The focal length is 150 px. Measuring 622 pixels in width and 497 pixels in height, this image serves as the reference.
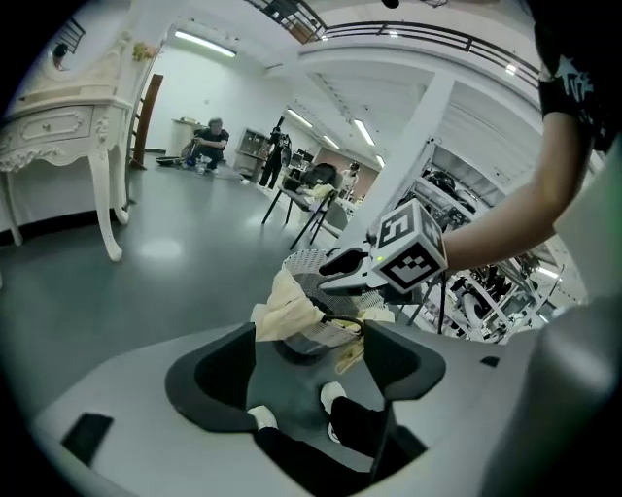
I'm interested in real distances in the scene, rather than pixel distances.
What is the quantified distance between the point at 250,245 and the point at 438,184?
1.744m

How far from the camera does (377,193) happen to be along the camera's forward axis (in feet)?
4.178

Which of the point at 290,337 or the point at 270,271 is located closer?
the point at 290,337

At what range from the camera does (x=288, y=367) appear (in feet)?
1.743

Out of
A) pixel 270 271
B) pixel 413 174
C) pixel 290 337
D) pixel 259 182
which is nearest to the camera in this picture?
pixel 290 337

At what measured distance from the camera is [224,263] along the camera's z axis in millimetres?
821

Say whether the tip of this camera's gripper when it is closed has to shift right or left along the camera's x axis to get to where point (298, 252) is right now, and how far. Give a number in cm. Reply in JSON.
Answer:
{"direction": "left", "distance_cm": 5.4}

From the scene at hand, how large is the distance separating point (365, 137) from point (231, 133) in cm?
324.9

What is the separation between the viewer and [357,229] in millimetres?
1451

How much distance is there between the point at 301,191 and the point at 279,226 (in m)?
0.550

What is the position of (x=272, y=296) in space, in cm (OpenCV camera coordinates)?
(-10.6, 12.8, 39.2)

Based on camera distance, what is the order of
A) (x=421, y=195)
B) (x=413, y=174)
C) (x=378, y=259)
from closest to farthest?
(x=378, y=259) < (x=413, y=174) < (x=421, y=195)

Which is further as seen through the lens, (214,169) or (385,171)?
(214,169)

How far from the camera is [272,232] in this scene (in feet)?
4.660

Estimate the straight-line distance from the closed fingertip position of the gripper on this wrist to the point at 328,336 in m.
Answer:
0.341

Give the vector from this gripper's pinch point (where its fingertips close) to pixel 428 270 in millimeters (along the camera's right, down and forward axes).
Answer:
(119, -32, 24)

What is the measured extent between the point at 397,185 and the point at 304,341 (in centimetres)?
140.3

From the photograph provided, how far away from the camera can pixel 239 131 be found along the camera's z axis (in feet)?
8.719

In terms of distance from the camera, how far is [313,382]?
513 mm

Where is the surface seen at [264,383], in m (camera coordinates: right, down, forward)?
(-0.176, 0.514, 0.436)

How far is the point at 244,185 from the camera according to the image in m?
2.244

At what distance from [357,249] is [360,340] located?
30.9 cm

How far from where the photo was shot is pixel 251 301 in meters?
0.720

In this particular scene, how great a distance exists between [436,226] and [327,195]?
109.4 cm

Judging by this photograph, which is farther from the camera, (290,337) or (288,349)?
(288,349)

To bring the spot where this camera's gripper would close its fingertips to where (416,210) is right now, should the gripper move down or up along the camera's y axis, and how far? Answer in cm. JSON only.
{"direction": "up", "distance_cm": 9.8}

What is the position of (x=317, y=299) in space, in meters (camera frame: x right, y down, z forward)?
(0.037, 0.269, 0.784)
